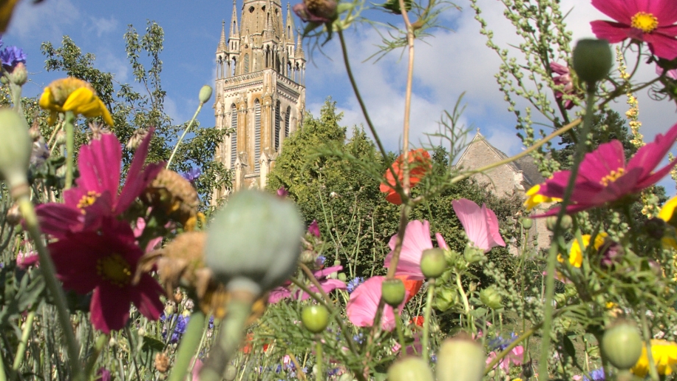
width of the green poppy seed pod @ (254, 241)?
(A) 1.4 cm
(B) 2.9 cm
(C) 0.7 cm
B
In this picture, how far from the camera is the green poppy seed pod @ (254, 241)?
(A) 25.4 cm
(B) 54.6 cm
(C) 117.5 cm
A
